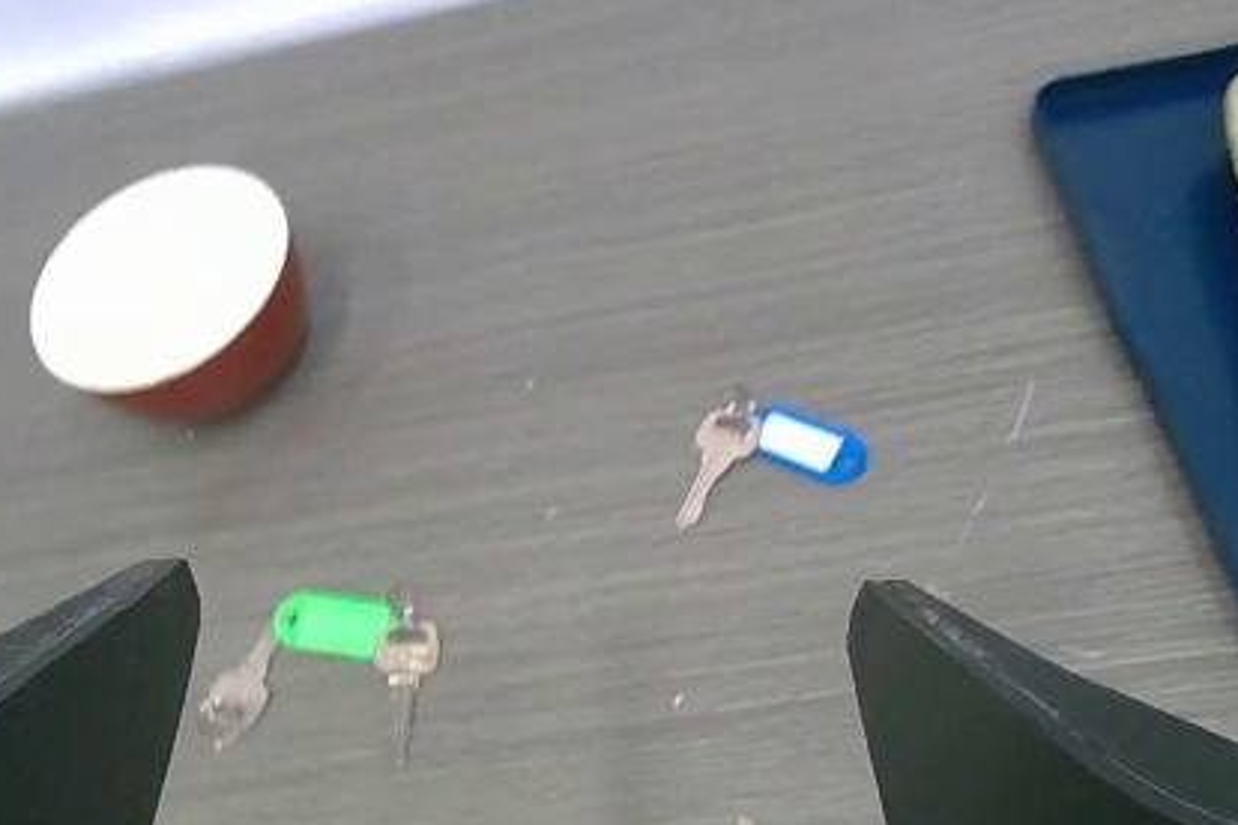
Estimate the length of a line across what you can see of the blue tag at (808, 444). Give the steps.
Physical size ≈ 4.1 cm
Edge pixels: (762, 425), (863, 468)
Size in the image = √((863 - 762)² + (468 - 425)²) = 110 px
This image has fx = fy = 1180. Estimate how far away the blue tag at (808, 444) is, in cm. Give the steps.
Depth = focal length × physical size / size in the image = 1180 × 4.1 / 110 = 44.0 cm
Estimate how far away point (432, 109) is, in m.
0.594
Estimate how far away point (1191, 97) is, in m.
0.475
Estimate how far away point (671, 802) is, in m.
0.381
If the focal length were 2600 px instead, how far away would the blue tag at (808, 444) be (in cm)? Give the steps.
Depth = focal length × physical size / size in the image = 2600 × 4.1 / 110 = 96.9 cm
